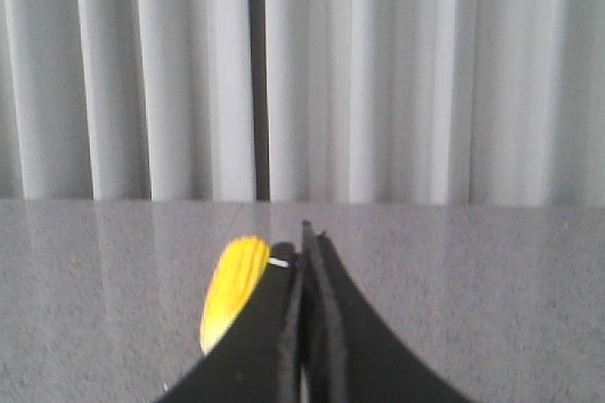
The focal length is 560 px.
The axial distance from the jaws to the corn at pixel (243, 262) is 32.8 cm.
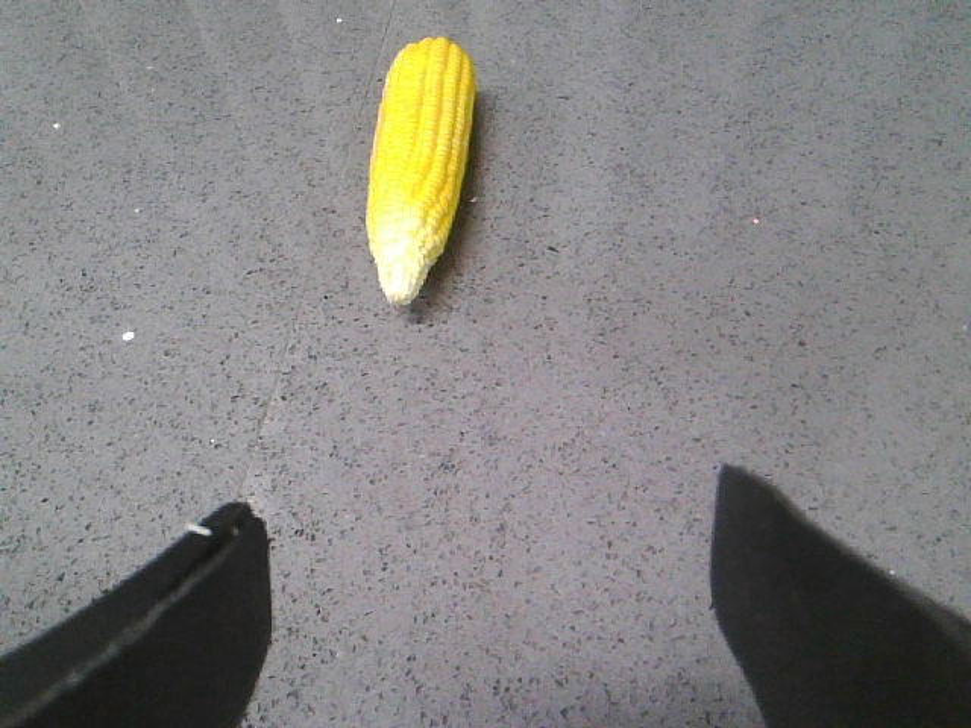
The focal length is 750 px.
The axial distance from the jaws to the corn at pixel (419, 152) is 28.1 cm.
